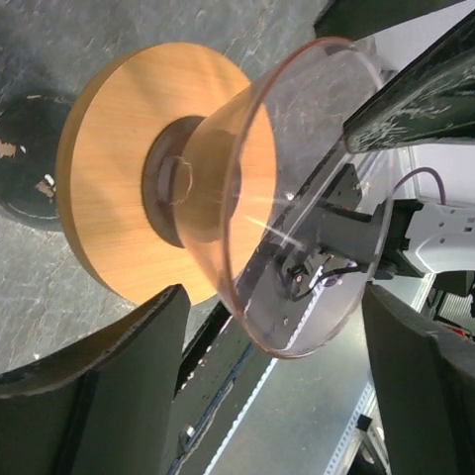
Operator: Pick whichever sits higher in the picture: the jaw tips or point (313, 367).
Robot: The jaw tips
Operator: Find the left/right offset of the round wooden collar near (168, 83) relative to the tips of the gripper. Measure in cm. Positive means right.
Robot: -4.3
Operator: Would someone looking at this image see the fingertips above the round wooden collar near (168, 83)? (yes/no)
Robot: No
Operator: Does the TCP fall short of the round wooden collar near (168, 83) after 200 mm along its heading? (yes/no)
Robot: No
